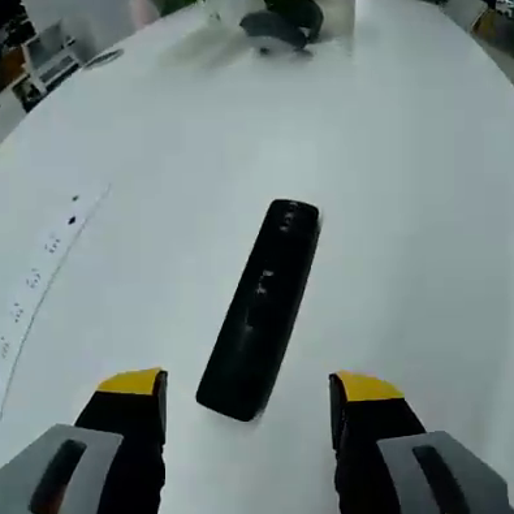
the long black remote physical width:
41 millimetres.
